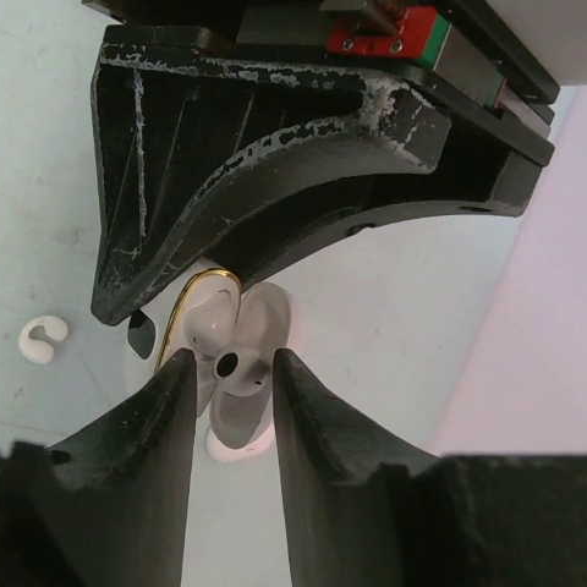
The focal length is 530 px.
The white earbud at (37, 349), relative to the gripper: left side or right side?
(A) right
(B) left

B

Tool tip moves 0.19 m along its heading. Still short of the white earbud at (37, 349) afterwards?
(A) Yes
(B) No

B

